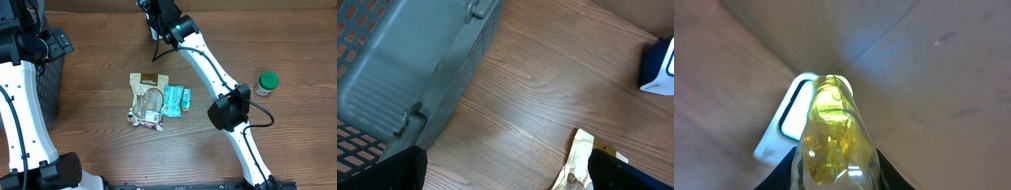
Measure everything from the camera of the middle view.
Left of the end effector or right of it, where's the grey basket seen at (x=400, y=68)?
Left
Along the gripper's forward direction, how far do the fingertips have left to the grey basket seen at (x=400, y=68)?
0.308m
